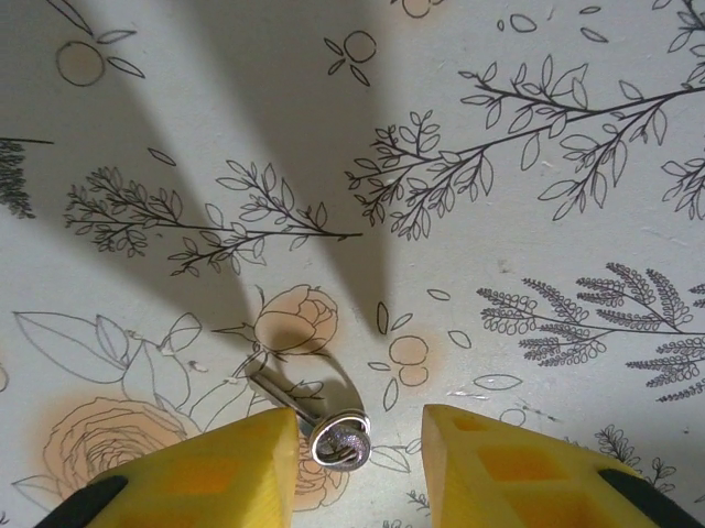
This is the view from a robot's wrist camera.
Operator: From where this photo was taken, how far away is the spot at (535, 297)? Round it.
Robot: 10 cm
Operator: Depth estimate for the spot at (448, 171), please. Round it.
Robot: 9 cm
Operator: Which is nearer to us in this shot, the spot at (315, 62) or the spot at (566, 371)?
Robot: the spot at (315, 62)
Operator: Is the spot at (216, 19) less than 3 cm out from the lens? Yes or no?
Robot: no
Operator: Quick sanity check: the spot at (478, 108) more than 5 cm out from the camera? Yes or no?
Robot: yes
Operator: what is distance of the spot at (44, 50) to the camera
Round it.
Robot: 8 cm
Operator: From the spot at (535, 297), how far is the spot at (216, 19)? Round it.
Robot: 9 cm
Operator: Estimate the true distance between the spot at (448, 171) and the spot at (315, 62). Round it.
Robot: 3 cm
